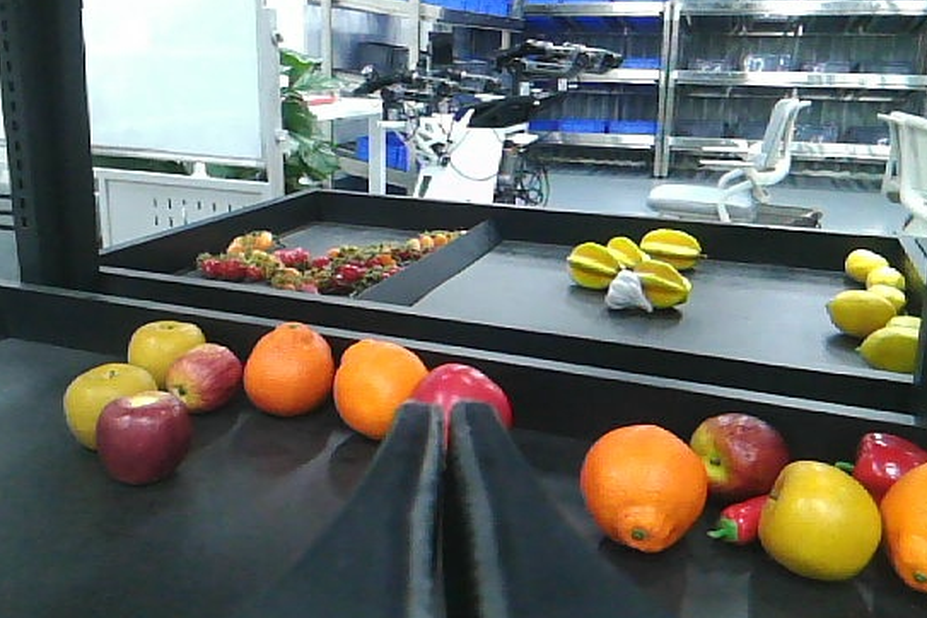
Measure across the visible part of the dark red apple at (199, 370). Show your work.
Actual size ~ 6.9 cm
Edges: (182, 353), (229, 400)
Size in pixels = sqrt((229 - 182)**2 + (400 - 353)**2) = 66 px
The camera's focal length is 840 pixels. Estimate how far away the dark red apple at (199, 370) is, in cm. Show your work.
Depth = focal length * actual size / size in pixels = 840 * 6.9 / 66 = 87.8 cm
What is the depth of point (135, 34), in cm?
179.3
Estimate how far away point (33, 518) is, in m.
0.684
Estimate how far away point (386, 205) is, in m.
1.769
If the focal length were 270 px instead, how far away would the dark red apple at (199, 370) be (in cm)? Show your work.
Depth = focal length * actual size / size in pixels = 270 * 6.9 / 66 = 28.2 cm
